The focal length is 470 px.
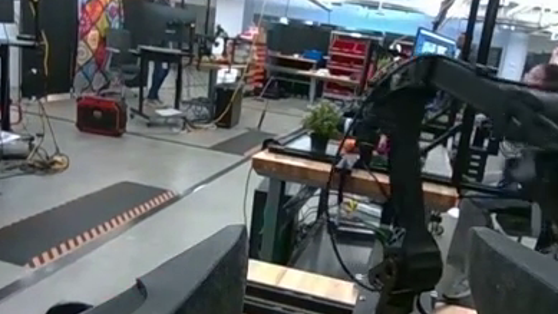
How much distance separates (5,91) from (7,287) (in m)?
2.322

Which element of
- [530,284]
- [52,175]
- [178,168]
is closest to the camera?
[530,284]

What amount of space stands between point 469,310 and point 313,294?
26.3cm

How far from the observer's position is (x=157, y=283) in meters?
0.076

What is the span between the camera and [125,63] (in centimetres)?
551.8

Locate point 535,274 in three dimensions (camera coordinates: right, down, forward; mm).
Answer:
(44, 20, 74)

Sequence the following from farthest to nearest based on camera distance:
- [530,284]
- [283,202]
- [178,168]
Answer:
[178,168] > [283,202] > [530,284]

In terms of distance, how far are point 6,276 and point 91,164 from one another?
6.237ft

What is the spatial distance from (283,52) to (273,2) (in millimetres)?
572

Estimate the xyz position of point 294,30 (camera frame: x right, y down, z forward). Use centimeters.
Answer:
(18.9, -142.3, 528.7)

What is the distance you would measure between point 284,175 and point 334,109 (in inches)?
16.17

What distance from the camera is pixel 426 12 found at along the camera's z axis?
15.962ft

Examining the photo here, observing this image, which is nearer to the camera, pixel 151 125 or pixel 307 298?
pixel 307 298

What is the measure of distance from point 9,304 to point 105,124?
3.253 metres

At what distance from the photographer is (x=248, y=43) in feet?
17.834

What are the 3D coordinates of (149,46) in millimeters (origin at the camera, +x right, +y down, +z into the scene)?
(-1445, -1248, 5443)

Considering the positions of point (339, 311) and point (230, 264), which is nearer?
point (230, 264)

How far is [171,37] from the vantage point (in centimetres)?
541.2

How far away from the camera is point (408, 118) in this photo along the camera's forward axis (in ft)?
2.156

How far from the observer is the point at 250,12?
544.5 cm

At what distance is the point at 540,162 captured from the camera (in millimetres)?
487

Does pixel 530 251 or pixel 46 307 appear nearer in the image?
pixel 530 251

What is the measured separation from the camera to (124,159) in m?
4.368
